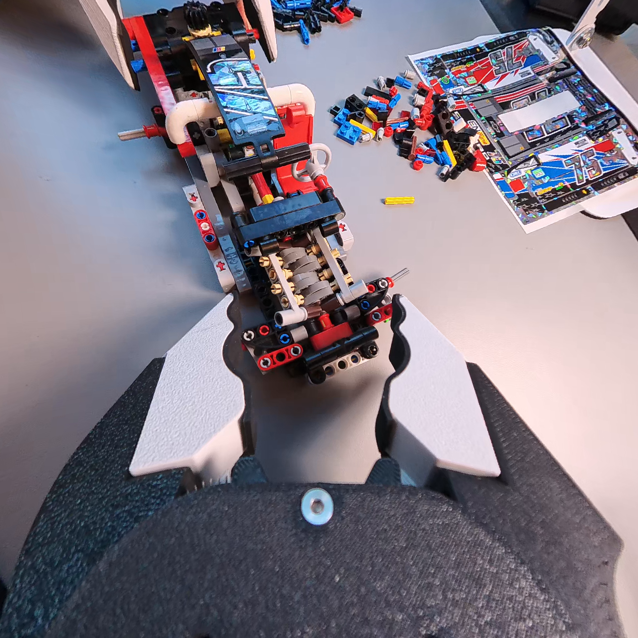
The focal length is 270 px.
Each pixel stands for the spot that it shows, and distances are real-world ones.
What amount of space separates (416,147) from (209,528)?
274 millimetres

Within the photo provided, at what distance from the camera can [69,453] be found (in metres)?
0.132

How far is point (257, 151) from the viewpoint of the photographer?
0.121 metres

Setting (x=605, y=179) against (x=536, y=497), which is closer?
(x=536, y=497)

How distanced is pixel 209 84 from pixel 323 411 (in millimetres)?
175

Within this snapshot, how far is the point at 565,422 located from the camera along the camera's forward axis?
0.580 feet

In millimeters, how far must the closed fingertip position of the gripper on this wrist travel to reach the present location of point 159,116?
149

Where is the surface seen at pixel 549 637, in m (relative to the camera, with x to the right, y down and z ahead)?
(0.032, 0.044, 0.037)

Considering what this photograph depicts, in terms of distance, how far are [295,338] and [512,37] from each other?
15.22 inches

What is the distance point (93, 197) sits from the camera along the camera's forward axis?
0.562 feet

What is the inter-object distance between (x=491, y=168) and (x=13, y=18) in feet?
1.281

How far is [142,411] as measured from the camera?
71 mm

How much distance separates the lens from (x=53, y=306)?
0.150 meters

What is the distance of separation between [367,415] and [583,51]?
0.465 m

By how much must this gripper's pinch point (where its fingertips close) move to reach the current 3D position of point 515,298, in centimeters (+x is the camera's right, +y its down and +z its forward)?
(14.6, -0.1, 4.6)

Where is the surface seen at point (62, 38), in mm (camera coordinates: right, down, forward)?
(-194, -211, 202)

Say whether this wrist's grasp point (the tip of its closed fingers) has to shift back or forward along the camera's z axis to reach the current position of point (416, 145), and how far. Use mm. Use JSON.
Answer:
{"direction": "forward", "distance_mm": 74}

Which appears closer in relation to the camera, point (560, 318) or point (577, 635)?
point (577, 635)

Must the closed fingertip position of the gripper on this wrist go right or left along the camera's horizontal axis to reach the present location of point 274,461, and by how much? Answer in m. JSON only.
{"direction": "left", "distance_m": 0.024}

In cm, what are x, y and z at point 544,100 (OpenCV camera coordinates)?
(21.6, -20.9, 25.6)

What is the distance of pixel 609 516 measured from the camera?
6.43 inches

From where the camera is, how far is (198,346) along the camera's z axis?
0.094m

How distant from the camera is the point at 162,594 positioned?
40mm

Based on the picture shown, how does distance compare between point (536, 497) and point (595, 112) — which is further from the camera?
point (595, 112)

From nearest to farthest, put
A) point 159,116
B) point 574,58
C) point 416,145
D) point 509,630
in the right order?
point 509,630 → point 159,116 → point 416,145 → point 574,58

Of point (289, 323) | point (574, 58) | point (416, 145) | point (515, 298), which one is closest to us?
point (289, 323)

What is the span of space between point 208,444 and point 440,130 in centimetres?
28.5
